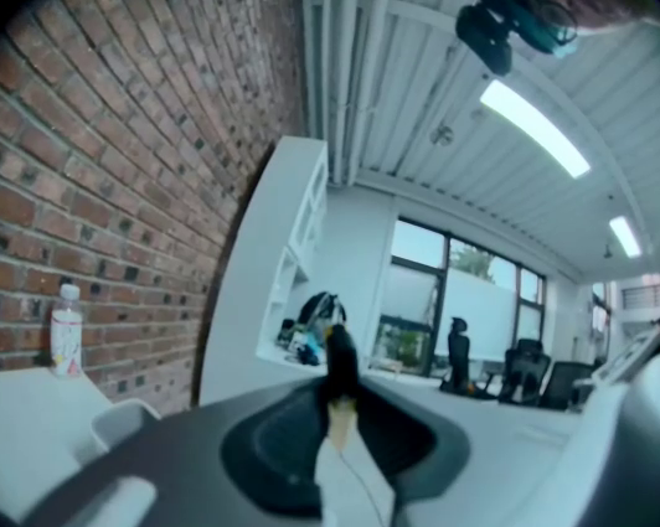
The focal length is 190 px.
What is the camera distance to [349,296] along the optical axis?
2.018 metres

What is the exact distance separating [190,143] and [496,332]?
12.752 feet

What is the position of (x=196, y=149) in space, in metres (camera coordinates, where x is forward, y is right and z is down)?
(0.524, -0.450, -0.398)

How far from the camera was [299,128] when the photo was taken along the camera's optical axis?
1332 millimetres

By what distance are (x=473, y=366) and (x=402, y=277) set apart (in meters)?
1.806

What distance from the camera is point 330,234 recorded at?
2181mm

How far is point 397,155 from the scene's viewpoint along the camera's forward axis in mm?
2056

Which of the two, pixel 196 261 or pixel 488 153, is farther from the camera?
pixel 488 153

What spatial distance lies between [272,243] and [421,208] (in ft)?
7.560

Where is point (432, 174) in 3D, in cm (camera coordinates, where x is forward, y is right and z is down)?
(213.1, 128.8, -117.8)

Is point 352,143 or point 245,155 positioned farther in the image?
point 352,143

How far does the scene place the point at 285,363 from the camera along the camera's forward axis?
69.6 cm

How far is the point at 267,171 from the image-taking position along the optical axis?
92.3 centimetres

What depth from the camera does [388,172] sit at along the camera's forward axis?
2.368m

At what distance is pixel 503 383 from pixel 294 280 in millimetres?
2629

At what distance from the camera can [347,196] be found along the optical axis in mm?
2354

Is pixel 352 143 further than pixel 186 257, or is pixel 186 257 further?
pixel 352 143
